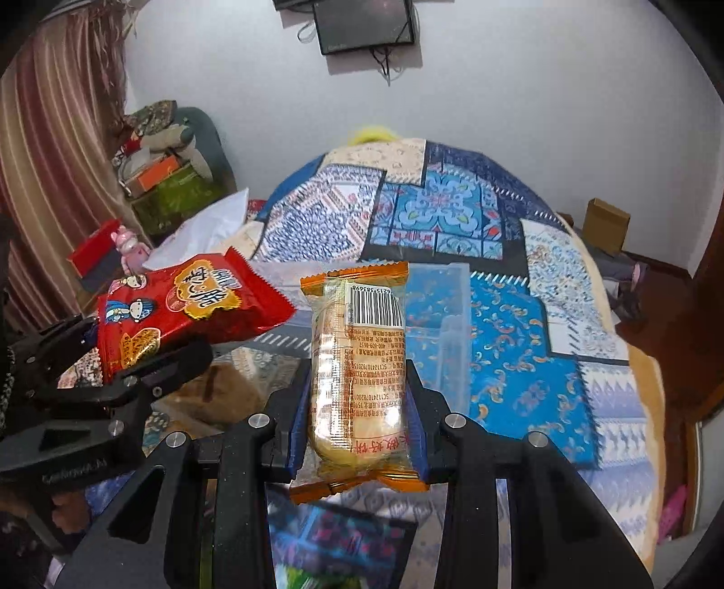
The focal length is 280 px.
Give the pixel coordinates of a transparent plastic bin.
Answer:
(447, 326)

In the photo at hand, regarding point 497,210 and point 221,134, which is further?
point 221,134

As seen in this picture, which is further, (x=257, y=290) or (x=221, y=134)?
(x=221, y=134)

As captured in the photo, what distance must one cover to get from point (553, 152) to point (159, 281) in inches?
54.69

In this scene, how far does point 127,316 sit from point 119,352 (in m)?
0.023

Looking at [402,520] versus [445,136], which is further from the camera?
[445,136]

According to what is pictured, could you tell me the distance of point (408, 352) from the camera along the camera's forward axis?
244 millimetres

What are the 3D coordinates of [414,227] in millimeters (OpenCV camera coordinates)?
(87, -105, 386)

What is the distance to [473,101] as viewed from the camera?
862 mm

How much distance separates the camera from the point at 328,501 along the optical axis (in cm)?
16.1

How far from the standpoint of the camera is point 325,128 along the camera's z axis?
3.794 feet

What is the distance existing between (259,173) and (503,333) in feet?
5.181

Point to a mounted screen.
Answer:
(364, 25)

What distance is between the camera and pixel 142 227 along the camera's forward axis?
1.317 m

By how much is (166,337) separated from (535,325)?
300 mm

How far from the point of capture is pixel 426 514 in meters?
0.146

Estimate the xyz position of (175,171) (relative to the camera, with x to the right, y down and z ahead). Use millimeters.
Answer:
(-969, -706, 1176)

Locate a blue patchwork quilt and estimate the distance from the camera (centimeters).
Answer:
(511,362), 21.6 centimeters

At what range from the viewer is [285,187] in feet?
1.842

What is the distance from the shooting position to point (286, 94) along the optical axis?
1.056 meters
